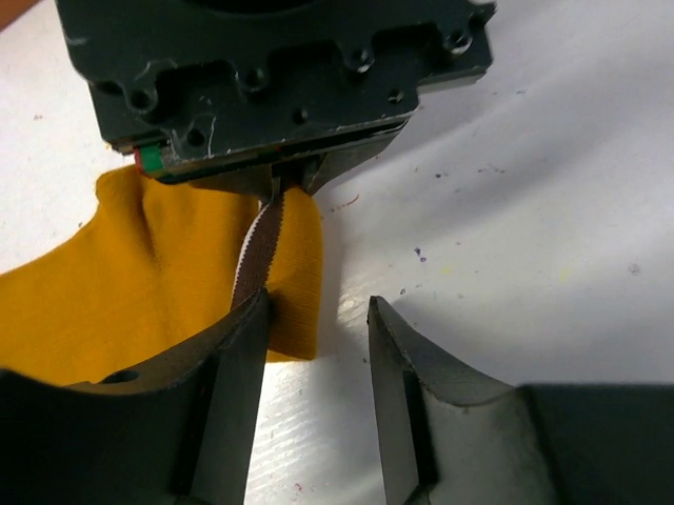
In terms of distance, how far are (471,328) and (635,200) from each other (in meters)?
0.075

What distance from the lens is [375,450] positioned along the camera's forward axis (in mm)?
156

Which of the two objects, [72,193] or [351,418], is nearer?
[351,418]

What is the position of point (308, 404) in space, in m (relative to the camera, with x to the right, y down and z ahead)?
(-0.011, 0.060, 0.166)

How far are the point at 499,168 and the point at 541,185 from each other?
1.7 cm

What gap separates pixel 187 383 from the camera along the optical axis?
7.0 centimetres

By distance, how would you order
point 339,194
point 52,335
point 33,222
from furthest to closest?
point 33,222 > point 52,335 > point 339,194

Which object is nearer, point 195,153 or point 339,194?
point 195,153

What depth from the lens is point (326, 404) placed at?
16.4cm

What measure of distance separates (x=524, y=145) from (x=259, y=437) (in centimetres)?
15.9

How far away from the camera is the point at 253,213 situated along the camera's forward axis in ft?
0.603

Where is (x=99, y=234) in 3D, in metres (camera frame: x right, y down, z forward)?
(-0.115, -0.010, 0.199)

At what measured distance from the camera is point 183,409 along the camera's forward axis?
0.067 m

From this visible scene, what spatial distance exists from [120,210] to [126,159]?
34mm

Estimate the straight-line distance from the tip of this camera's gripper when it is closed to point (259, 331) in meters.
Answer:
0.030

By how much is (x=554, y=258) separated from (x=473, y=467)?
0.417 ft

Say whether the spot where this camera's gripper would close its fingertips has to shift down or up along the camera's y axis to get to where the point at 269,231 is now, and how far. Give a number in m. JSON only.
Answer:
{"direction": "up", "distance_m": 0.026}

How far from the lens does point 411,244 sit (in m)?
0.166

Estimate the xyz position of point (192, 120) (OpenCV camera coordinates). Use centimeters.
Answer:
(-2.8, -2.6, 7.9)

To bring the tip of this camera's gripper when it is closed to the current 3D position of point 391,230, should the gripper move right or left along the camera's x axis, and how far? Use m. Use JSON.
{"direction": "right", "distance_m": 0.029}

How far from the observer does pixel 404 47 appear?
8.4cm

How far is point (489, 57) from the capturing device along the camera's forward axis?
0.283ft

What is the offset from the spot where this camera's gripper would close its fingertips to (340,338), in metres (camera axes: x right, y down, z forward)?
(0.008, 0.016, 0.018)

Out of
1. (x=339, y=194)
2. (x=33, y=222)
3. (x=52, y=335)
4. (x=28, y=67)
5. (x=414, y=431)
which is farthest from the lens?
(x=28, y=67)

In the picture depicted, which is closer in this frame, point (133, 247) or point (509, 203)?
point (509, 203)

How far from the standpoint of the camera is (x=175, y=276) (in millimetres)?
185

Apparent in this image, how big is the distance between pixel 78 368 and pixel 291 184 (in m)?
0.140
